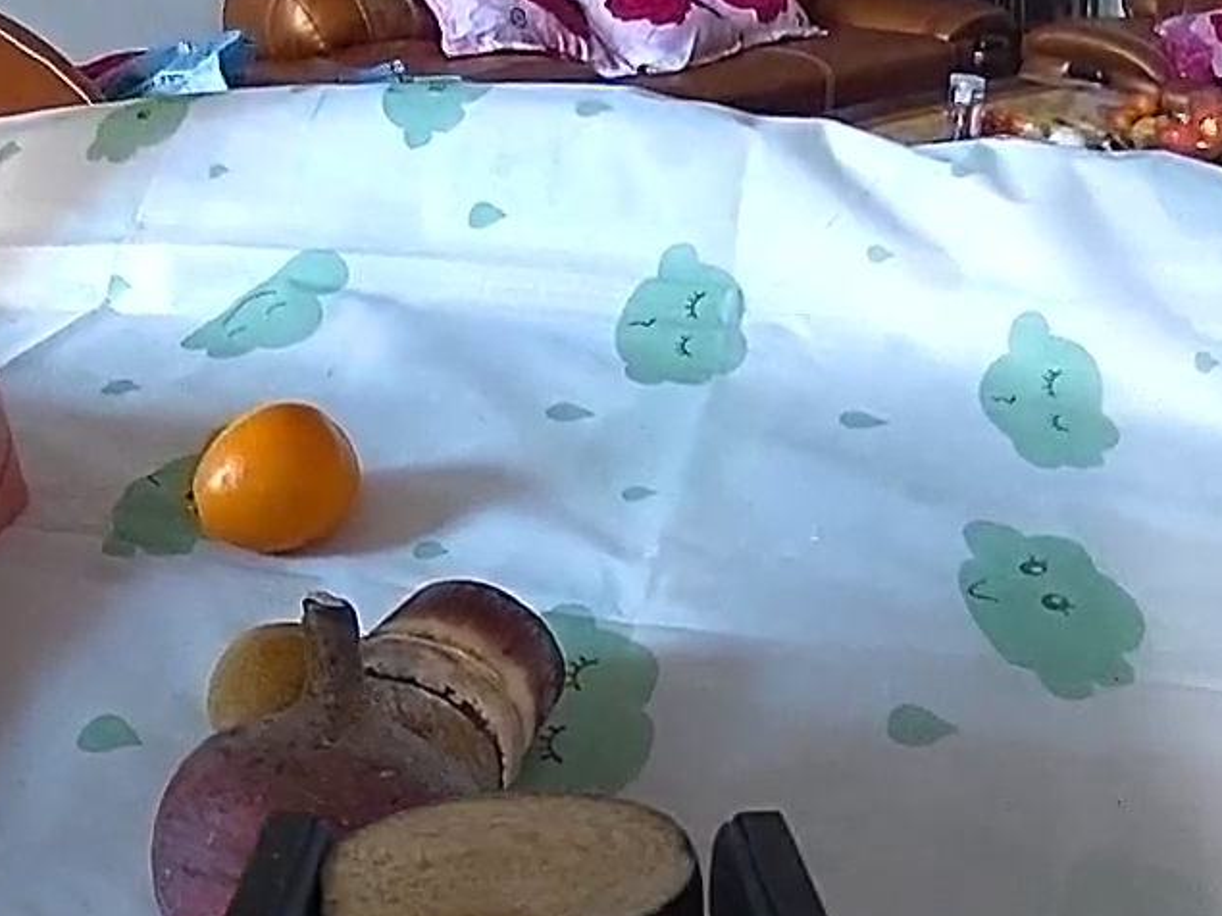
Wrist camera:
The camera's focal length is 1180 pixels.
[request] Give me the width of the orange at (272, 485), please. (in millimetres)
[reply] 41 mm
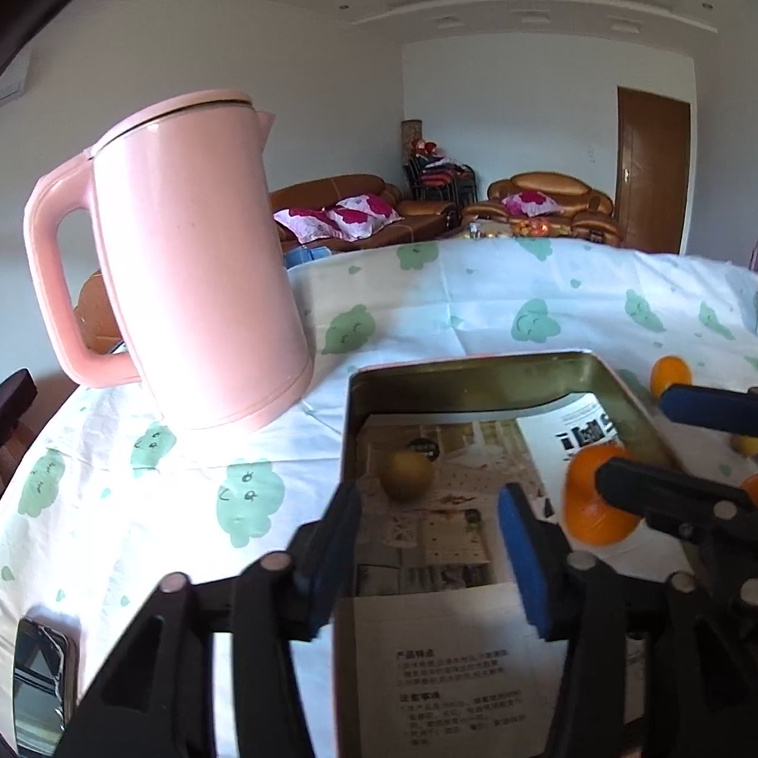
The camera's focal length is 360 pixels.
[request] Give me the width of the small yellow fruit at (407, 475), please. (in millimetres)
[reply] 24 mm
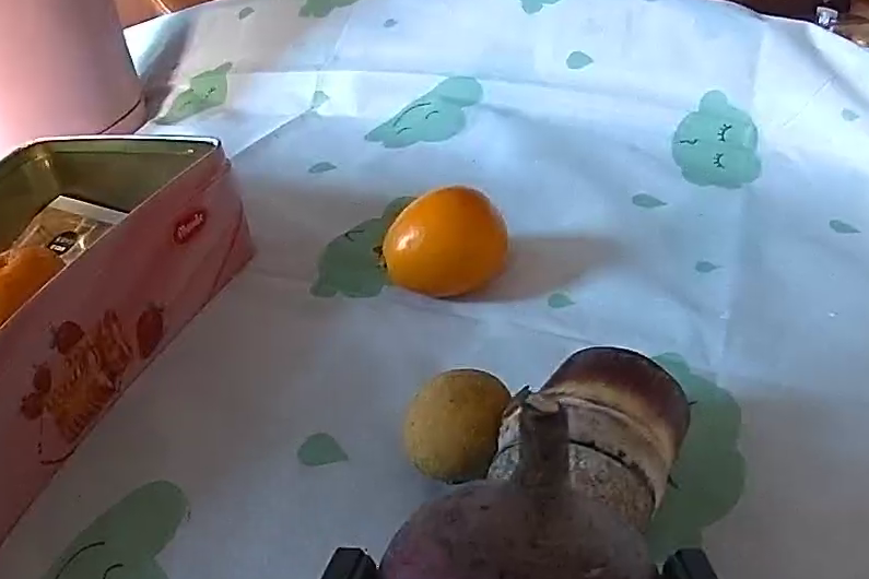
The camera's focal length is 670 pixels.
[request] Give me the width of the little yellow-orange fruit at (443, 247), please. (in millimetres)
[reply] 40 mm
